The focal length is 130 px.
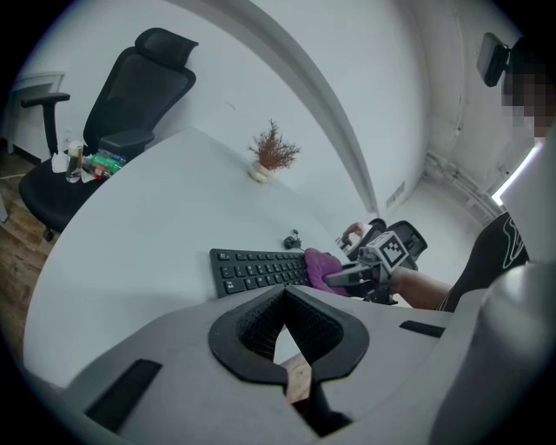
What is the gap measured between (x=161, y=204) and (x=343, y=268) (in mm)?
402

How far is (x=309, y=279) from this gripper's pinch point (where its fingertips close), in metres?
0.18

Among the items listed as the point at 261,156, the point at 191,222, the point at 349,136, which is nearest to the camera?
the point at 191,222

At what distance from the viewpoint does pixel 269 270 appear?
201 millimetres

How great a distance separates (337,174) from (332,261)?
1.27 m

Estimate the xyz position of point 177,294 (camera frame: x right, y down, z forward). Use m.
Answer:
(-0.106, 0.074, 0.104)

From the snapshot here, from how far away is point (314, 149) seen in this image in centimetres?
100.9

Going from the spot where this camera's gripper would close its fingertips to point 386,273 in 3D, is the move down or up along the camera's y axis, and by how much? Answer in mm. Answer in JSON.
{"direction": "down", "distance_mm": 53}

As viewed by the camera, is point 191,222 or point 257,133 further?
point 257,133

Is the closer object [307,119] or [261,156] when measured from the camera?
[261,156]

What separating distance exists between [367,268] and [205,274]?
0.29 m

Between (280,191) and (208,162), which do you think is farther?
(280,191)

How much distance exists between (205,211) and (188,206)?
0.108ft

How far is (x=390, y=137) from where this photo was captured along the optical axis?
39.92 inches

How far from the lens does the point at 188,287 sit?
11.7 cm

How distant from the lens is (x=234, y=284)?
14.3 cm

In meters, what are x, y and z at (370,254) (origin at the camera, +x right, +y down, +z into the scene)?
(0.209, 0.075, 0.267)

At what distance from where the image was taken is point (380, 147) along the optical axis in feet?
3.48

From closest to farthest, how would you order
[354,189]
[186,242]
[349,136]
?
1. [186,242]
2. [349,136]
3. [354,189]

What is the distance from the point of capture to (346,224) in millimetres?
2168

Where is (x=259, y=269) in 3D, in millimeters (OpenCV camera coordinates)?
(-32, 71, 187)

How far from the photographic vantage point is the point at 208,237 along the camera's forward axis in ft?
0.62

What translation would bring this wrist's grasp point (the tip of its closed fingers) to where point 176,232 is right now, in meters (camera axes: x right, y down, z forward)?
(-0.150, -0.039, 0.043)

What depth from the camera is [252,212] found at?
1.157 feet

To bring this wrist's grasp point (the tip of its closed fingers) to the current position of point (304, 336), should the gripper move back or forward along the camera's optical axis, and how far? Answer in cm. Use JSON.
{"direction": "back", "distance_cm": 3.4}

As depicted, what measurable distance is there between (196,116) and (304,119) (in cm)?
71.4

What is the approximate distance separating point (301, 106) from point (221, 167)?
75.4 cm
